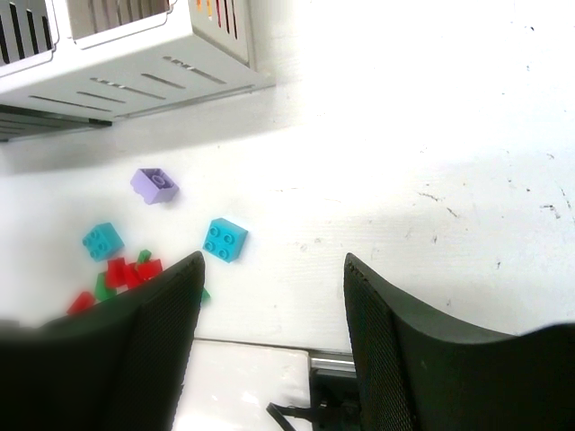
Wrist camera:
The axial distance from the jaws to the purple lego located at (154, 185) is 6.2 inches.
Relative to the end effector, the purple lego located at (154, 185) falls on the left.
